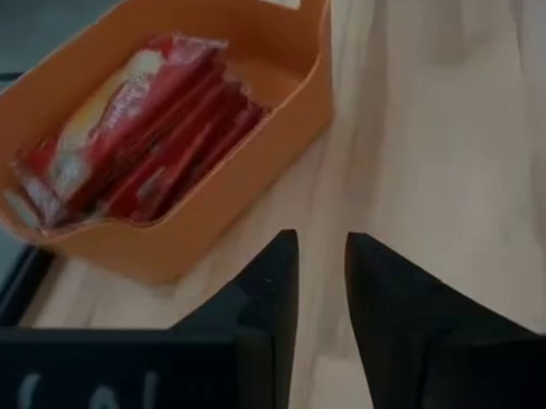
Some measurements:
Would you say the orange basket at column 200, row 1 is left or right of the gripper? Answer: left
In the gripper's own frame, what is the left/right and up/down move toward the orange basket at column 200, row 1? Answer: 0.09 m to the left; 0.08 m up
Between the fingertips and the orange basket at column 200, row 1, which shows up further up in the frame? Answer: the orange basket at column 200, row 1
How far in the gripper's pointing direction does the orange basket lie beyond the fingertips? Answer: around 0.33 m
